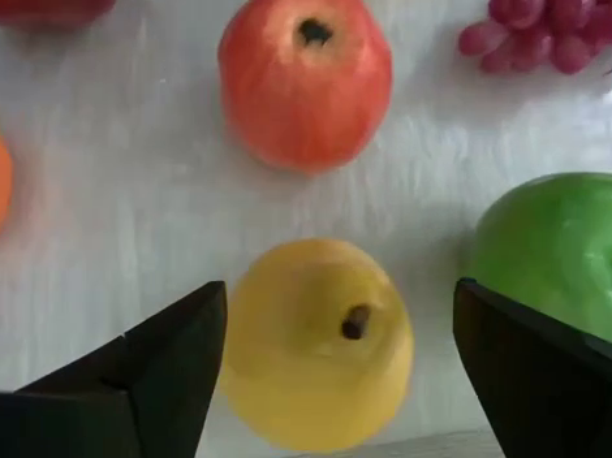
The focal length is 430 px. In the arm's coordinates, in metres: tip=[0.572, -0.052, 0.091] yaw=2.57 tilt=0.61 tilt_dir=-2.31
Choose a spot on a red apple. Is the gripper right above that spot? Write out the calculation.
Red apple: at (304, 47)
Going straight down, the gripper lands at: (310, 317)
Gap right in the picture ≈ -0.011 m
Gap up in the picture ≈ 0.084 m
Picture right, in the arm's axes = (cos(yaw), sin(yaw)) = (cos(2.57), sin(2.57)) = (-0.841, 0.541)
Picture up, in the arm's axes = (-sin(yaw), cos(yaw)) = (-0.541, -0.841)
Move = gap right · picture right + gap up · picture up = -0.011 · (-0.841, 0.541) + 0.084 · (-0.541, -0.841) = (-0.036, -0.077) m
Goal = tip + move = (0.572, -0.052) + (-0.036, -0.077) = (0.536, -0.129) m
Distance to move = √((-0.036)² + (-0.077)²) = 0.085 m
Lined up (within 0.02 m)? 0.085 ≥ 0.02, so no
